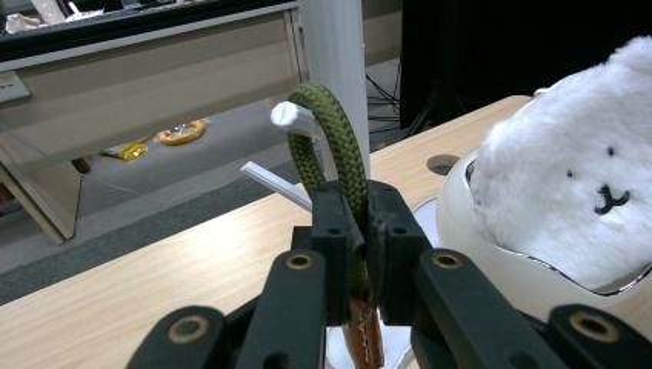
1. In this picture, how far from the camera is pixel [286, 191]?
around 0.163 m
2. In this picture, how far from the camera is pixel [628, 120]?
around 0.191 m
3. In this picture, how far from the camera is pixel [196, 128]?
around 2.020 m
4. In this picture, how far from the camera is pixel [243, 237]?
around 0.350 m
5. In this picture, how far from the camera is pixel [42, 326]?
around 0.292 m
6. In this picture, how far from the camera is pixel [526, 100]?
around 0.546 m
